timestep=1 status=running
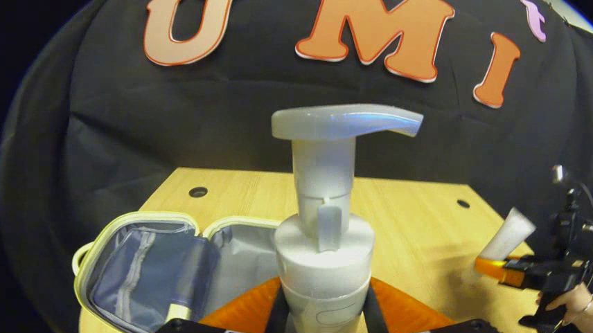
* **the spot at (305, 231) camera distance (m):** 0.097
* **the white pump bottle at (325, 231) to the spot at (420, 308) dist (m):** 0.074
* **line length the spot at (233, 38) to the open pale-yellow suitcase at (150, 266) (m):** 0.592
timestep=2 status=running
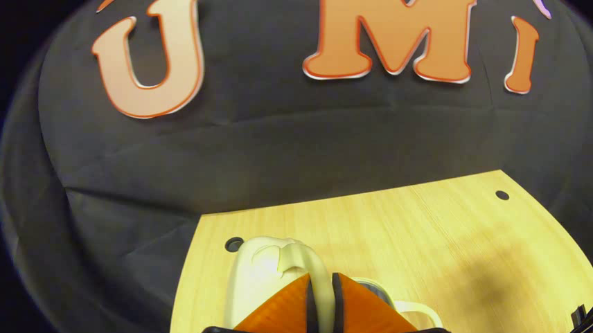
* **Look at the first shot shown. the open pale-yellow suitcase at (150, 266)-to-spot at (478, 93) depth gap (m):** 0.176
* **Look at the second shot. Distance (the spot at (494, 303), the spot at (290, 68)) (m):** 0.622
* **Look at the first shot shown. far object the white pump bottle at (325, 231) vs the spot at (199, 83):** spot at (199, 83)
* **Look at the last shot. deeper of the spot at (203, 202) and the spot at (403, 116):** spot at (203, 202)
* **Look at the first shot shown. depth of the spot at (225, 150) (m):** 0.667
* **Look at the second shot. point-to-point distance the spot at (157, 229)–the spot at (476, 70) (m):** 1.071
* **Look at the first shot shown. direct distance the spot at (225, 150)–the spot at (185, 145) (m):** 0.145
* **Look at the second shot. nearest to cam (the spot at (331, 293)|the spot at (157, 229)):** spot at (331, 293)
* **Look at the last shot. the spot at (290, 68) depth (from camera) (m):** 0.363
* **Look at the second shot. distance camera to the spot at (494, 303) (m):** 0.200
